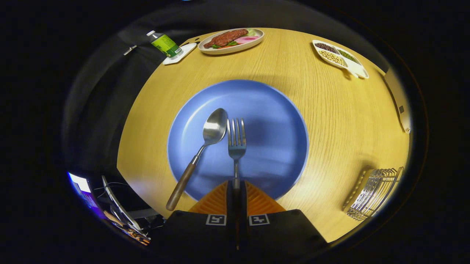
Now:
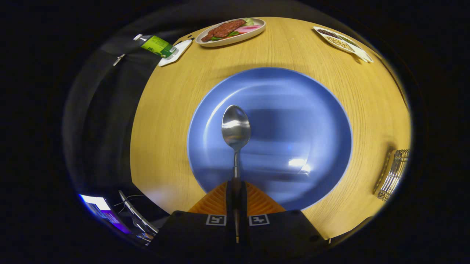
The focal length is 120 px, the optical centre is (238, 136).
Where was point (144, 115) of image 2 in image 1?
[139, 108]
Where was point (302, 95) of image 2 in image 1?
[270, 108]
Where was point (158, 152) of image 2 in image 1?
[145, 143]
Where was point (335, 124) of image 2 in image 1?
[297, 136]
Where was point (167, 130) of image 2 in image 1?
[156, 124]
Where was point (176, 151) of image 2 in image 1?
[159, 143]
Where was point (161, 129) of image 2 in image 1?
[151, 123]
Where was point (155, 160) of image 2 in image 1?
[141, 149]
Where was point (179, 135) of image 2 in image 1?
[164, 130]
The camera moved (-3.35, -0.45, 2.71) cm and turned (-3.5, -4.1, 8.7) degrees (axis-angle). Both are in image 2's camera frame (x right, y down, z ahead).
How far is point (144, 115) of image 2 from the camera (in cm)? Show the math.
In image 1: (139, 108)
Lens distortion: too large to triangulate
Depth: about 28.5 cm
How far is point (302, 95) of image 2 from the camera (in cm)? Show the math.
In image 1: (270, 108)
Lens distortion: too large to triangulate
Depth: about 13.5 cm
